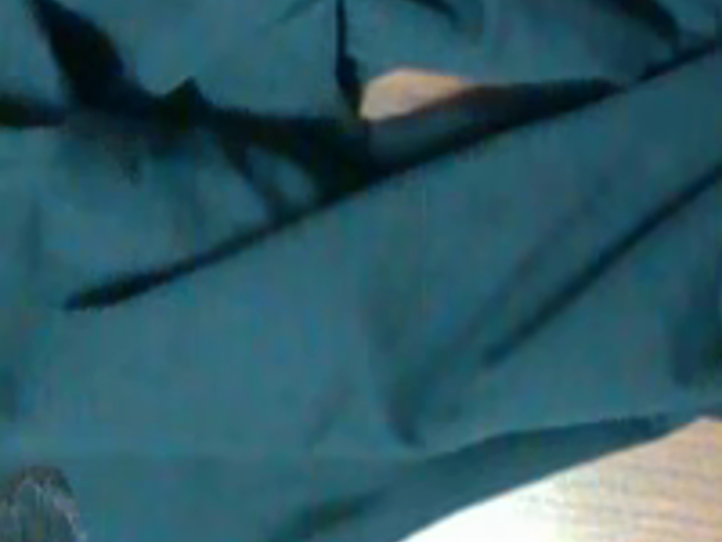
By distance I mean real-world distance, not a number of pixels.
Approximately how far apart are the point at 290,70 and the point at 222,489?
0.112 metres

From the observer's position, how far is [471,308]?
307 mm

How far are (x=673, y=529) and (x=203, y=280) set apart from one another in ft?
0.462

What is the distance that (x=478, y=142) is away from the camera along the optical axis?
30.9cm

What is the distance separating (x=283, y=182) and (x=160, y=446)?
2.86 inches

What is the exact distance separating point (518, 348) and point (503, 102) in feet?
0.219

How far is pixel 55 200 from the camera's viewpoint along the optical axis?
0.998 ft

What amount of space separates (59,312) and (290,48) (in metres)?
0.086

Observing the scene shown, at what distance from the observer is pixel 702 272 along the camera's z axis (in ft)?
1.020

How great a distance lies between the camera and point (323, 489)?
1.073ft

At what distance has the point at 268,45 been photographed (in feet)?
0.987

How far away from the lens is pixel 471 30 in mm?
281

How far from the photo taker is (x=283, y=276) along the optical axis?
0.298 meters

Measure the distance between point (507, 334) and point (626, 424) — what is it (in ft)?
0.138

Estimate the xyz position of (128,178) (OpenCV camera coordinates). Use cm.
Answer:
(-5.5, -2.3, 30.3)

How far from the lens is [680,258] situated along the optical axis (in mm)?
310

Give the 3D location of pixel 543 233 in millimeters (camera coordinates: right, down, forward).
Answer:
(49, -10, 308)

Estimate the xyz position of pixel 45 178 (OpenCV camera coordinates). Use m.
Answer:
(-0.074, -0.023, 0.302)
